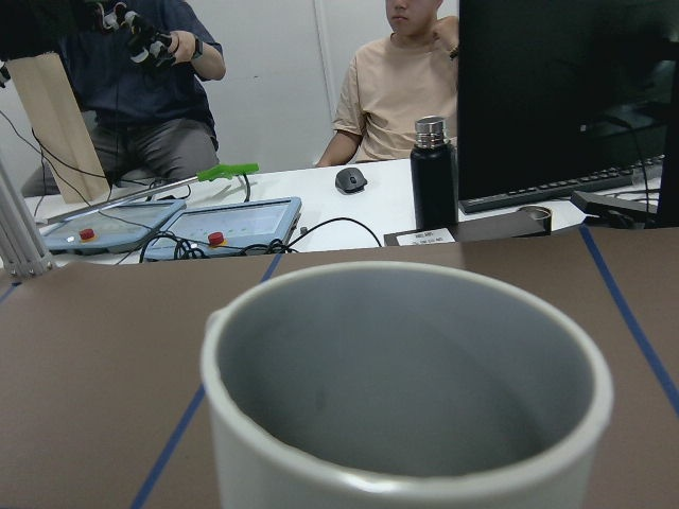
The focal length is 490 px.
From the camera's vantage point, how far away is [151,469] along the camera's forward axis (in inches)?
15.47

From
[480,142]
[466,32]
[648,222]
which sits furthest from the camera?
[648,222]

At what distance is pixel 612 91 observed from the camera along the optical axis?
64.8cm

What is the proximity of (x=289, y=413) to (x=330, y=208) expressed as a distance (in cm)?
95.0

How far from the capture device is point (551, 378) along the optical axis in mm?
123

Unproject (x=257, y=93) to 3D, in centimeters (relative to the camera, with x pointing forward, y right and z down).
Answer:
(247.0, -42.1, -80.2)

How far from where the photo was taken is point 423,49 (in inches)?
62.77

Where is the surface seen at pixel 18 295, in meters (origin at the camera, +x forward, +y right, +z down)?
(0.705, -0.465, 0.061)

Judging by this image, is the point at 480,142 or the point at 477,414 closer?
the point at 477,414

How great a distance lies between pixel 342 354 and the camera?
0.479 ft

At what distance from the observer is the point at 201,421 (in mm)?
430

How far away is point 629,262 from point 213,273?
513mm

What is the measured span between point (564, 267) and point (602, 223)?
0.255m

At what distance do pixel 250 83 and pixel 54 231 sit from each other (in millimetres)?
1548

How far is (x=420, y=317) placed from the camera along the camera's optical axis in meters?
0.141

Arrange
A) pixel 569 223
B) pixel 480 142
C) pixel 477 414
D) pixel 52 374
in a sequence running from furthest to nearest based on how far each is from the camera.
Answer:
pixel 569 223, pixel 480 142, pixel 52 374, pixel 477 414

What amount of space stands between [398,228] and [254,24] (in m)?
1.797

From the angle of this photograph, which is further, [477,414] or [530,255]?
[530,255]

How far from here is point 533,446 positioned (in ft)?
0.419

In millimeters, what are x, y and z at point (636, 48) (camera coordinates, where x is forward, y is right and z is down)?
(625, 378, -262)

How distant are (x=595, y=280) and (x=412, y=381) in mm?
453

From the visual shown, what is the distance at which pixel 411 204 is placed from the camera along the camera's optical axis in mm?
1039

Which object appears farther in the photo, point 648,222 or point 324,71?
point 324,71
